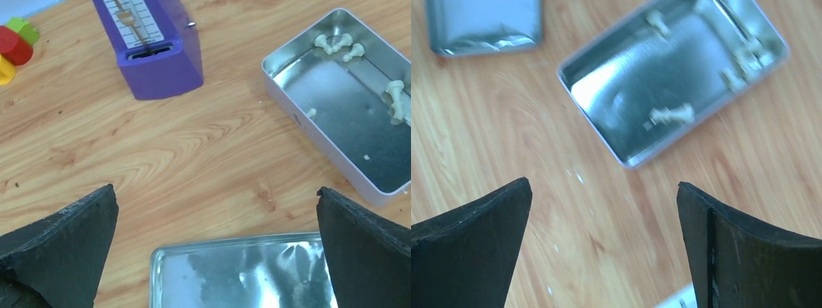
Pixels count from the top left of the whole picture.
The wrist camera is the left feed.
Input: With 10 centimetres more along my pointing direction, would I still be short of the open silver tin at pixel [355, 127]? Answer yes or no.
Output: yes
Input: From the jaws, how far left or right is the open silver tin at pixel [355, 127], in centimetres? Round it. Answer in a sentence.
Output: In the left-right direction, the open silver tin at pixel [355, 127] is displaced from the claw by 15 centimetres right.
